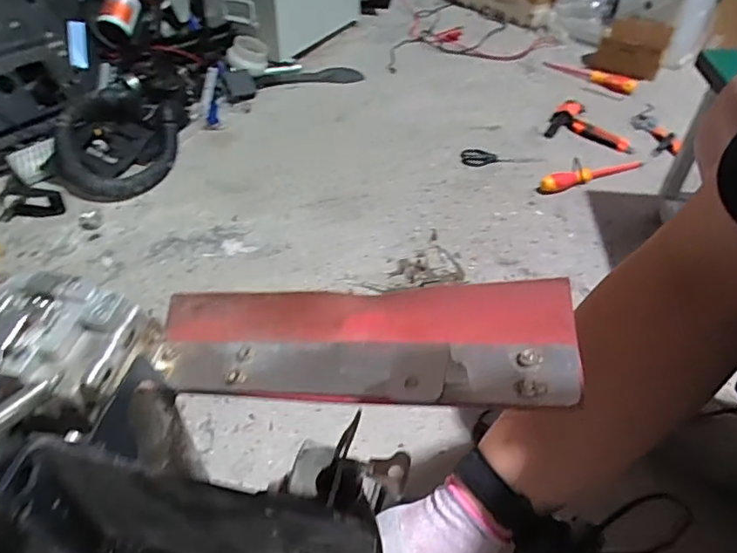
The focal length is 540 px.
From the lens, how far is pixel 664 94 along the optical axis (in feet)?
4.553

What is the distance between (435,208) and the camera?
1023mm

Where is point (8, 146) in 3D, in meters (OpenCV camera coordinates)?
(-0.671, -0.241, 0.976)

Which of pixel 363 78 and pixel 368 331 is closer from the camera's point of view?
pixel 368 331

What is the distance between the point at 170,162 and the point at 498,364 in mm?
946

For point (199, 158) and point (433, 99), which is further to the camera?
point (433, 99)

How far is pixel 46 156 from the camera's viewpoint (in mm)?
997

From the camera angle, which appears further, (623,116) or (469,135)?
(623,116)

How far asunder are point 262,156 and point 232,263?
0.977 ft

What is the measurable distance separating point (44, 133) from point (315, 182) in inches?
20.50

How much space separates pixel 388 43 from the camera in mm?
1481

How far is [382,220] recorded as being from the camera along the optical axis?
3.245 feet

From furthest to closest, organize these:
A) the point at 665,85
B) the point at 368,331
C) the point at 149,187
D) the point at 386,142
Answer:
the point at 665,85 → the point at 386,142 → the point at 149,187 → the point at 368,331

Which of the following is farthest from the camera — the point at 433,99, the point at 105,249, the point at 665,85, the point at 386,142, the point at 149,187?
the point at 665,85

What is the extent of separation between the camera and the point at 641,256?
1.368 ft

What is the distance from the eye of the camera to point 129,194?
98.0 cm

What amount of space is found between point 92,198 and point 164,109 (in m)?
0.218

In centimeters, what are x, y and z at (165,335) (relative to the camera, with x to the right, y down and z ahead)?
(-11.8, 3.4, 31.1)

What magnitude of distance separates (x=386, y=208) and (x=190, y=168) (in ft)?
1.292

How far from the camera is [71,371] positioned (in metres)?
0.279

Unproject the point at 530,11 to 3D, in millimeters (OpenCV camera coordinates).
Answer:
(489, -799, 1663)

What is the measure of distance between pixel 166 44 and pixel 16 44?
0.282 metres

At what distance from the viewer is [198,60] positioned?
3.863 ft
